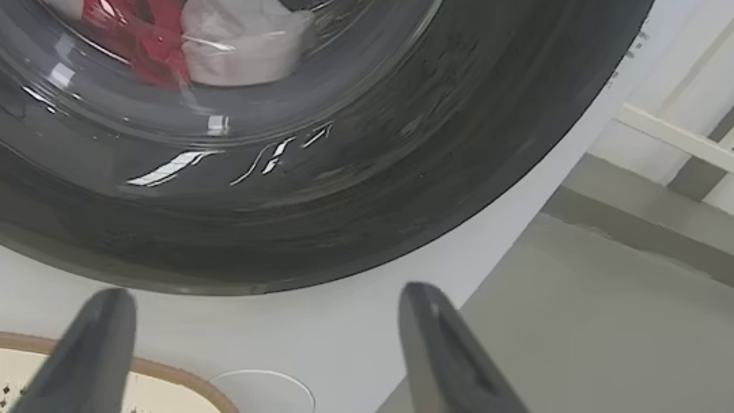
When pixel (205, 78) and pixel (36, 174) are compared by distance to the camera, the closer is pixel (36, 174).
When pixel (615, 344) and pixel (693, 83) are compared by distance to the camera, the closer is pixel (615, 344).
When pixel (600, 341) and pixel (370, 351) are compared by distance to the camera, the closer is pixel (370, 351).
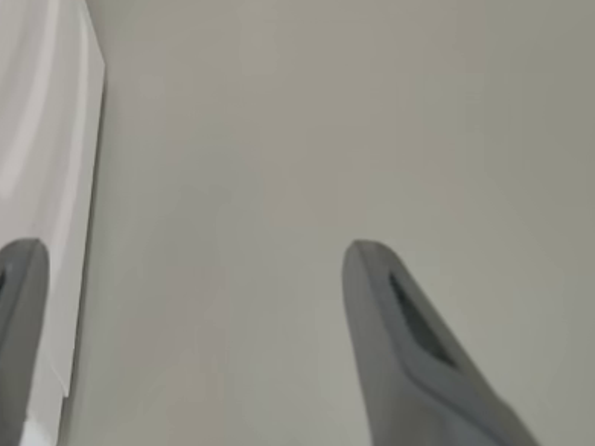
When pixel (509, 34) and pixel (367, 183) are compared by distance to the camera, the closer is pixel (367, 183).
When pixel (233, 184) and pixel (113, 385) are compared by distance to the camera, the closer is pixel (113, 385).
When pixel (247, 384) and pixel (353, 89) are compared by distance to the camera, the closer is pixel (247, 384).
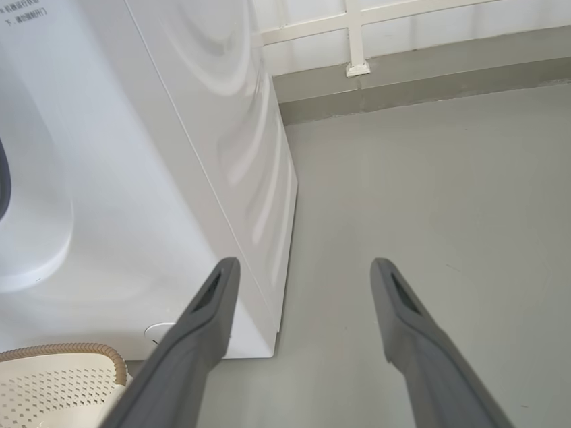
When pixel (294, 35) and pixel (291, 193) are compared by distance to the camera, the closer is pixel (291, 193).
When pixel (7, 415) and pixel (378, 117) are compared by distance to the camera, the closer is pixel (7, 415).
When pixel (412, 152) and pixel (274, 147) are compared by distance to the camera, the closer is pixel (274, 147).
